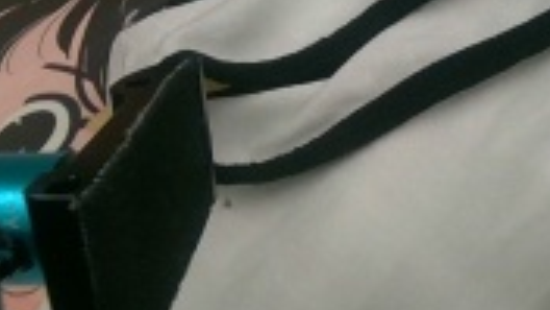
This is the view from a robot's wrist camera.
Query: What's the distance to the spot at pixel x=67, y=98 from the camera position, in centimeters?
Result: Somewhere near 18 cm.
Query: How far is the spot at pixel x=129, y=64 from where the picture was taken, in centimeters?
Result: It's roughly 18 cm from the lens.
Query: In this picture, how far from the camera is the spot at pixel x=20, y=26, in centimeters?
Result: Its depth is about 21 cm.
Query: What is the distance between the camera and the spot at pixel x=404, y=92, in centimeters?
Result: The spot at pixel x=404, y=92 sits about 15 cm away.
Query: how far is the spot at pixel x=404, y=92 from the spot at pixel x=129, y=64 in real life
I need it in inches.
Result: Looks like 3 in.
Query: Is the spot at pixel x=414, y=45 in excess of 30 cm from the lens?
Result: Nope
